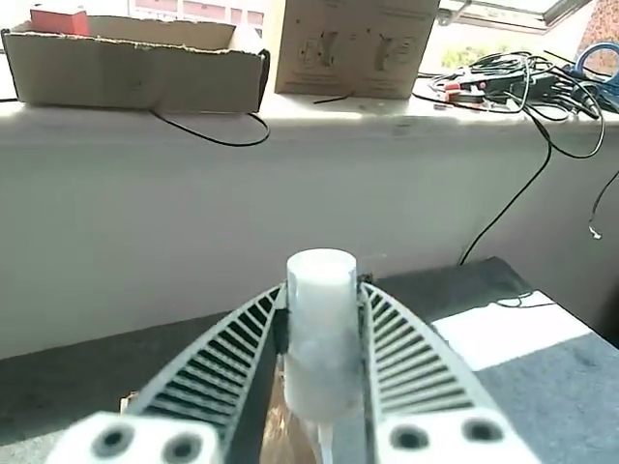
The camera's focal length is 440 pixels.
(1) How far off is the surface at (265,99) from whoever took this picture? Roughly is fine.
Solution: 445 mm.
(2) Which is nearest the camera out of the surface at (86,20) and the surface at (322,103)?
Solution: The surface at (86,20).
(3) Distance from camera: which is greater, the cluttered ledge at (291,107) or the surface at (95,69)?
Solution: The cluttered ledge at (291,107).
(4) The surface at (560,347) or the surface at (250,186): which one is farther away from the camera?
Solution: The surface at (560,347).
(5) I need to know: is the surface at (245,362) over 200 mm from the camera?
Solution: No.
